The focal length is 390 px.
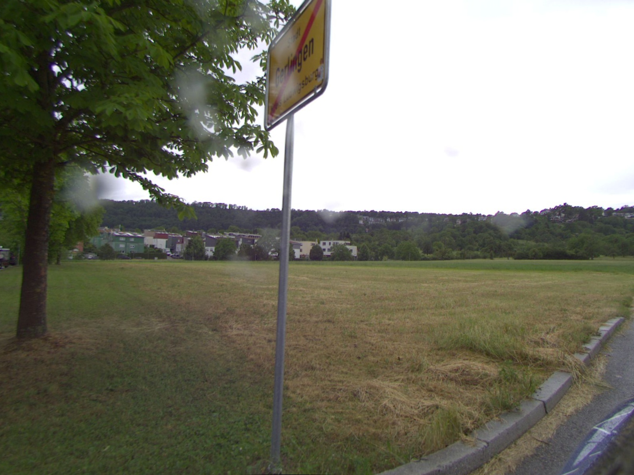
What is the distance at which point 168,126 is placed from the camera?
11.8 feet

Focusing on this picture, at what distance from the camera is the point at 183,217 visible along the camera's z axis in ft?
18.7

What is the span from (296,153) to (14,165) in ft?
19.0

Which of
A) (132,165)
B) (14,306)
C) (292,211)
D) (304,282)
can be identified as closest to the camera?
(292,211)

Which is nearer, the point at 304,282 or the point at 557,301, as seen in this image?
the point at 557,301

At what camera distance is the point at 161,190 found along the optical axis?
210 inches

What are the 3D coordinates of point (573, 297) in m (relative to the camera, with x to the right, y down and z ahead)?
(7.71, 1.74, 12.50)

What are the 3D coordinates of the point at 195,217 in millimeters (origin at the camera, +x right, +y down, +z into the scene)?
(-1765, -282, 5580)

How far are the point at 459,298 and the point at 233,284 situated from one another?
25.7ft

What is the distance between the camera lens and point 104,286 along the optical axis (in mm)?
13522

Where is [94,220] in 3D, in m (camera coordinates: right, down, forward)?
(-17.29, -1.24, 29.38)

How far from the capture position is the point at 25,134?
415cm

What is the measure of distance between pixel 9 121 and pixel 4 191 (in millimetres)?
4367

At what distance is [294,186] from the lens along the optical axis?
2642mm

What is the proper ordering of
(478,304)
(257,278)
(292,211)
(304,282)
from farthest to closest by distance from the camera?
(257,278)
(304,282)
(478,304)
(292,211)

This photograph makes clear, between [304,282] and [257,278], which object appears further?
[257,278]

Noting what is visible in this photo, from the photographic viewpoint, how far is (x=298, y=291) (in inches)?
490

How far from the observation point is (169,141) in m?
4.71

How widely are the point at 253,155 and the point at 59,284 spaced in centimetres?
1317

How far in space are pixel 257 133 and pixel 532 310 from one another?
25.1 ft

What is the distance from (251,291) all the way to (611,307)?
9134 mm

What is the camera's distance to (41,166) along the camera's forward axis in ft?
15.9

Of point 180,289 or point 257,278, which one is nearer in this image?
point 180,289
